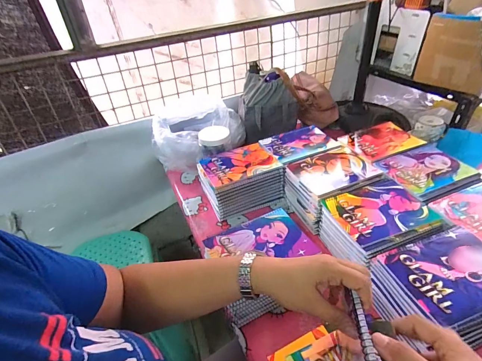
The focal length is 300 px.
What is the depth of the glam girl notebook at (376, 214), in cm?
65.9
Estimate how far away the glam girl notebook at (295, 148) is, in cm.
91.5
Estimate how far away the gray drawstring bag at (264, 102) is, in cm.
108.0
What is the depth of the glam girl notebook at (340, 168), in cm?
79.3
